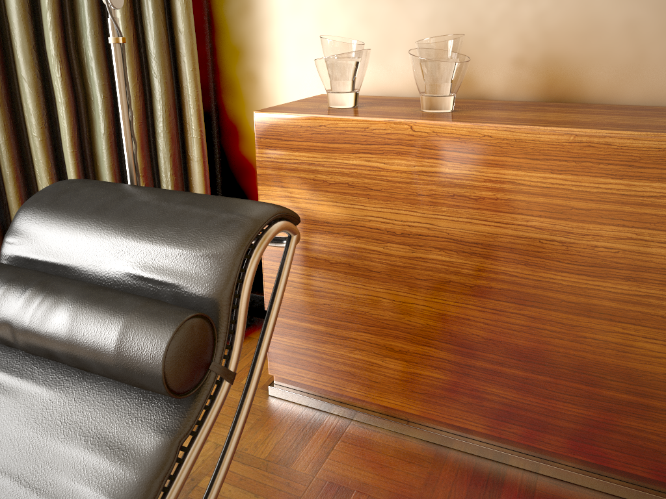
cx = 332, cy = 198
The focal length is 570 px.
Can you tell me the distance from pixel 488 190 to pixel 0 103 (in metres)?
1.45

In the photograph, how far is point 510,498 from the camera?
4.60 ft

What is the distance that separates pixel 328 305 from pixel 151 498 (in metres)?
0.83

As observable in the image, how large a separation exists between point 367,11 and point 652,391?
128 cm

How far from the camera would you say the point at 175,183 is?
190 centimetres

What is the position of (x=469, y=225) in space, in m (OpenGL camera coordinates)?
(0.33, -0.07, -1.36)

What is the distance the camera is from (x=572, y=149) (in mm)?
1221

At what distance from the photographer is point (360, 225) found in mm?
1492

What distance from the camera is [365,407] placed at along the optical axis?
1680mm

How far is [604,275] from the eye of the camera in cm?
126

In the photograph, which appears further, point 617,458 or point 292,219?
point 617,458

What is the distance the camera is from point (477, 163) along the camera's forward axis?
1316 millimetres

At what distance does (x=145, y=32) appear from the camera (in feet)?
5.87

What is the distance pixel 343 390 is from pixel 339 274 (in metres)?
0.37

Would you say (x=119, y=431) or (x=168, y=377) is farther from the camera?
(x=119, y=431)

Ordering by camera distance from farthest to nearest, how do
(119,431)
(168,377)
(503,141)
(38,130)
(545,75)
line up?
(38,130) → (545,75) → (503,141) → (119,431) → (168,377)

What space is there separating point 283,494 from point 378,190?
0.79 meters

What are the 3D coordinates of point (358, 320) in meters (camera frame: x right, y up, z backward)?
(0.07, -0.34, -1.57)

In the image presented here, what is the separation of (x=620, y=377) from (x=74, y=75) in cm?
175

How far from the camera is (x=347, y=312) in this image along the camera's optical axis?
5.19 feet

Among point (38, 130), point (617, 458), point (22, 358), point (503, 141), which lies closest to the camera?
point (22, 358)

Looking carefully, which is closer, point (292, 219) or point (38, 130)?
point (292, 219)

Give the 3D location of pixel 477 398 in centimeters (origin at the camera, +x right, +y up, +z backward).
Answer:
(37, -52, -148)
